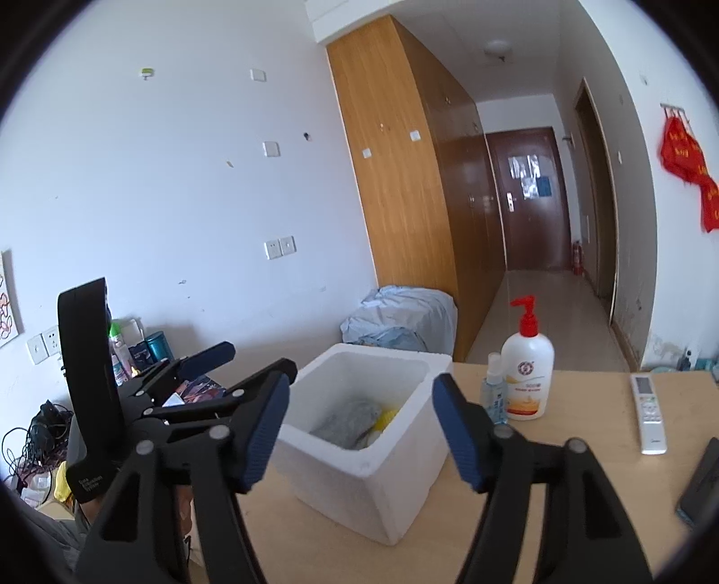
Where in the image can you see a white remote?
(647, 413)

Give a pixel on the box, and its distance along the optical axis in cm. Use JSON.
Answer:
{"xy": [373, 472], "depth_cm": 17.2}

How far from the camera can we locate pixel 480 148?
2618 millimetres

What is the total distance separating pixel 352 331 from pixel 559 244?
3.313 meters

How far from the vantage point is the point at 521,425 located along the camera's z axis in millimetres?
341

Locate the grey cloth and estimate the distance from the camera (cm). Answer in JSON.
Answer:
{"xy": [355, 413], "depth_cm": 35.1}

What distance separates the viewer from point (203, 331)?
99.9cm

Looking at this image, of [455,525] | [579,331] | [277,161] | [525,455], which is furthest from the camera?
[579,331]

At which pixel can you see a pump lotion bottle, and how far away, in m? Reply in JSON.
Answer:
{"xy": [526, 373], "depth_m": 0.323}

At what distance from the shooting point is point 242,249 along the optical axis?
3.741 ft

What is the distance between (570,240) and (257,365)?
395.0cm

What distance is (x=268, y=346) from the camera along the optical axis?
126.3cm

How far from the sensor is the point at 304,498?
0.287 meters

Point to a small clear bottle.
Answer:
[492, 395]

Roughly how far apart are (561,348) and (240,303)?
206.9 centimetres

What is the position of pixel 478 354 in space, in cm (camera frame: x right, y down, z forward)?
(85.9, 35.2, 186.4)

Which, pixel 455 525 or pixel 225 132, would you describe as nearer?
pixel 455 525

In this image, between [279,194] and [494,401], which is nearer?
[494,401]

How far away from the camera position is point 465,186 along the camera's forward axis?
6.228ft

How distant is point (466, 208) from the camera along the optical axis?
6.207ft

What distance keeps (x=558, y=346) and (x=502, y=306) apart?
0.957 meters

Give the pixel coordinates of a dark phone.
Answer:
[701, 481]

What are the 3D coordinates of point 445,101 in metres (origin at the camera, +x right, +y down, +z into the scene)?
(0.675, -1.636, 1.677)
